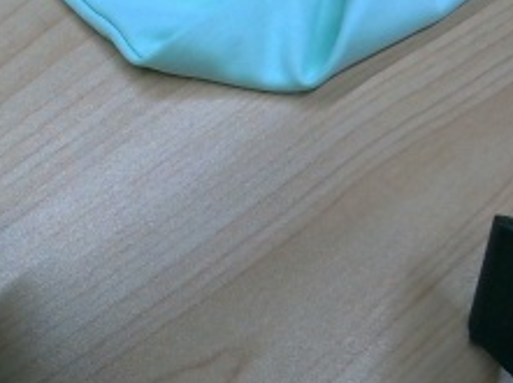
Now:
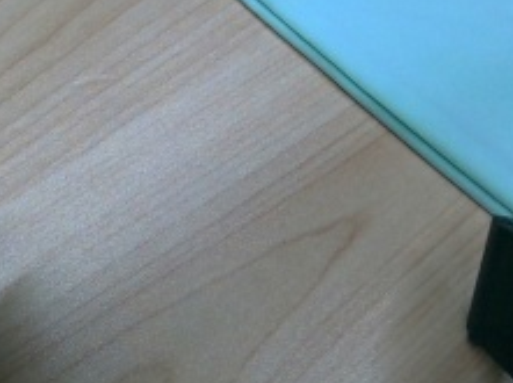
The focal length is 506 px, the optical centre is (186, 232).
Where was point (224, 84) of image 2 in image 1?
[111, 183]
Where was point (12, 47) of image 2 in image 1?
out of view
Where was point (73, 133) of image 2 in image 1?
out of view
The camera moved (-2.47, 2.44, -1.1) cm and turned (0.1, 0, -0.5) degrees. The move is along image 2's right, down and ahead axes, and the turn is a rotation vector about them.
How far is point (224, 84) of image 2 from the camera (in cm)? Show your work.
In image 1: (111, 183)
Lens distortion: small
Without the rotation = (111, 183) rotated by (-0.1, 0, 0.5) degrees = (111, 183)
Disparity in x = 111 − 224 = -113 px
Pixels from centre = 111 − 186 = -75 px
Depth = (focal length × move right − pixels from centre × move ahead) / disparity = (506 × (-2.47) − (-75) × (-1.1)) / (-113) = (-1249.82 − 82.5) / (-113) = -1332.32 / (-113) = 11.8 cm
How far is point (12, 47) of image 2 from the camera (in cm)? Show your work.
In image 1: out of view, so can't triangulate
Estimated depth ≈ 12.3 cm
